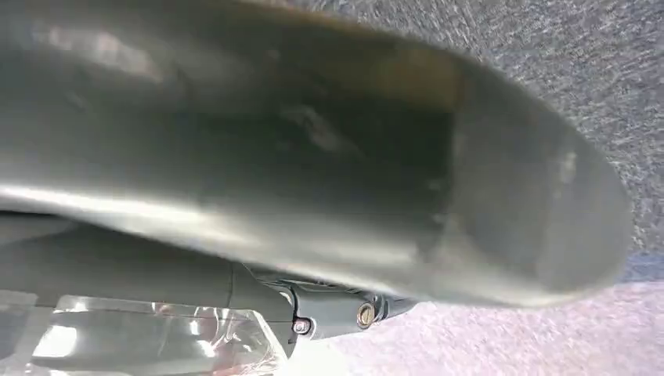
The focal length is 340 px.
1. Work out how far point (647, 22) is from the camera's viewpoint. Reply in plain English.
The distance from the camera to point (647, 22) comes out to 50.3cm.
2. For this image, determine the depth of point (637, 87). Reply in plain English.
From where the picture was taken, point (637, 87) is about 54.5cm away.
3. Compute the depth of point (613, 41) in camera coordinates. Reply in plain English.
Measured from the camera, point (613, 41) is 52.1cm away.
